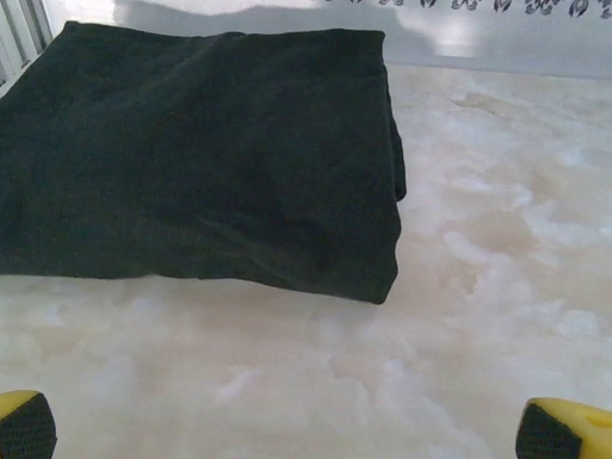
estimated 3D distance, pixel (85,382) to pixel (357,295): 11.7cm
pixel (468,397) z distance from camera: 18.4cm
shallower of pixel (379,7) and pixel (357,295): pixel (357,295)
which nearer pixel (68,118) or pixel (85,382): pixel (85,382)
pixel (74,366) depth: 18.3cm
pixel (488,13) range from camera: 40.4cm
